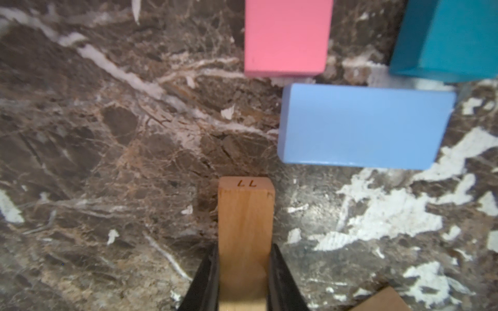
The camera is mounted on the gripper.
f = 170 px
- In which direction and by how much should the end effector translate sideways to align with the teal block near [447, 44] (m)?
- Right by 0.069m.
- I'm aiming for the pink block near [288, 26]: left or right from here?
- Right.
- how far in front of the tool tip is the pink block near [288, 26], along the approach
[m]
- Approximately 0.008m.
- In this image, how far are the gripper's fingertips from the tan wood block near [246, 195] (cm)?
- Approximately 4.0cm.
